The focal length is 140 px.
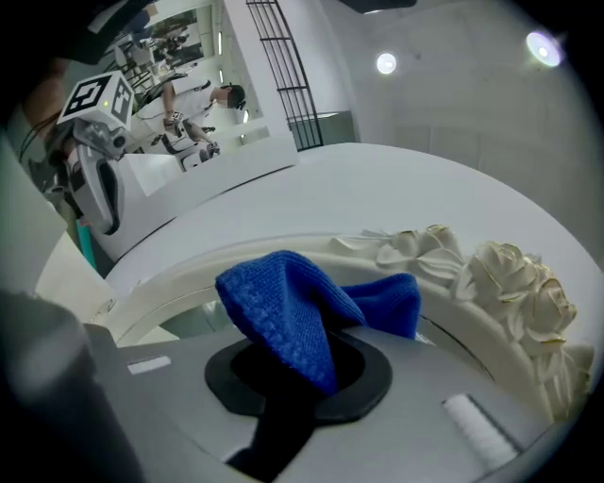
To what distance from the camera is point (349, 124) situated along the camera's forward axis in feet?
10.863

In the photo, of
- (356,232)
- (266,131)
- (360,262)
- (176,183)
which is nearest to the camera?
(360,262)

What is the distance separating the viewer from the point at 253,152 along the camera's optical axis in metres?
0.892

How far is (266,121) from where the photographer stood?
101.23 inches

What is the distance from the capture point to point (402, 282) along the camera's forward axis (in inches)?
3.05

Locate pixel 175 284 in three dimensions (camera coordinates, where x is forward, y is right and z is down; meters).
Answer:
(0.165, -0.185, 0.059)

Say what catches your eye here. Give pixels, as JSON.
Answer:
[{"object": "carved roses", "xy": [514, 282]}]

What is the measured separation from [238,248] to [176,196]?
3.591 feet

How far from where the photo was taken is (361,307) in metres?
0.086

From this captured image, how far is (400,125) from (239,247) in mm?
5027

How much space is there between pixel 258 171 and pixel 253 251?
1017 mm

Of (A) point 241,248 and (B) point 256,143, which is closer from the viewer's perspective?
(A) point 241,248

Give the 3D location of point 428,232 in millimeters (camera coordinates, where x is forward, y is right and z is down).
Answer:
(89, 99, -9)

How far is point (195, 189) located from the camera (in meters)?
0.846

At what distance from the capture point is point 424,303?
7.7cm

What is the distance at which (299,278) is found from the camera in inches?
2.94

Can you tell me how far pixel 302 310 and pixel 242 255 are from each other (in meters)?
0.114
